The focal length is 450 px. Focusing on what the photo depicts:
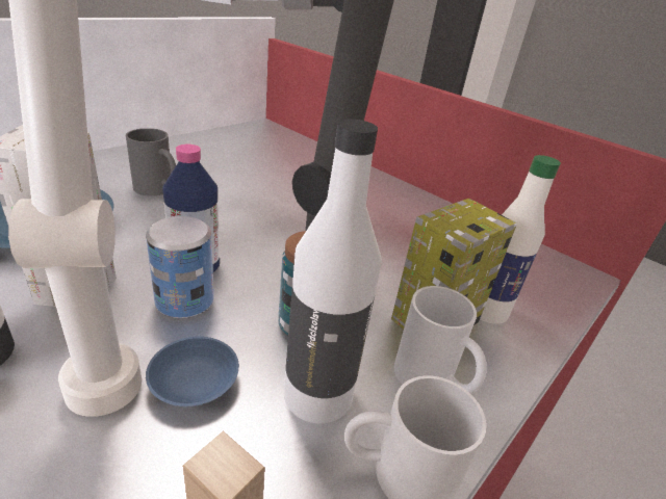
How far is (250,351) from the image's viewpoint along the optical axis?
1.763 feet

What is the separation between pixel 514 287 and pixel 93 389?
50.2 centimetres

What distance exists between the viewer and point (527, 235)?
554 mm

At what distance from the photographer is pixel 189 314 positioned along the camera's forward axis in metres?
0.566

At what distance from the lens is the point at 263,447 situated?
0.438m

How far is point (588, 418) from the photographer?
161.8cm

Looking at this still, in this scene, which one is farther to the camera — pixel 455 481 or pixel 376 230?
pixel 376 230

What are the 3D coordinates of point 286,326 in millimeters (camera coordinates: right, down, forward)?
(-57, 95, 553)

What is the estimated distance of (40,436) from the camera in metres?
0.422

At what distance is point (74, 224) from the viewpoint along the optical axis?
1.129 feet

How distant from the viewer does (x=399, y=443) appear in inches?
14.74

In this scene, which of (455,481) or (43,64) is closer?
(43,64)

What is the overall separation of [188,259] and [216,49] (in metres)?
0.718

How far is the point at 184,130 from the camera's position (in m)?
1.084

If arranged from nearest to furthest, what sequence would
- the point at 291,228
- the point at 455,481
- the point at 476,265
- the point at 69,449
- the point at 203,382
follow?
1. the point at 455,481
2. the point at 69,449
3. the point at 203,382
4. the point at 476,265
5. the point at 291,228

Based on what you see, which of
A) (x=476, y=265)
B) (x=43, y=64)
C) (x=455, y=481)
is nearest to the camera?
(x=43, y=64)

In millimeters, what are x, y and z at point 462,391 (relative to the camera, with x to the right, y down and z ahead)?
(116, 127, 405)

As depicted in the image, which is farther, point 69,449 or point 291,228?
point 291,228

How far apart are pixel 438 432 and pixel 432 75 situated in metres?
1.930

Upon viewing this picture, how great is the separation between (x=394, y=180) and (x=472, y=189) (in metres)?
0.178

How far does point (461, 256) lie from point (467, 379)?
0.516 ft

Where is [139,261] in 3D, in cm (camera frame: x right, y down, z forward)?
(-28.0, 1.7, 65.7)

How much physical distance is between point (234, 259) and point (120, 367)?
26.4 cm
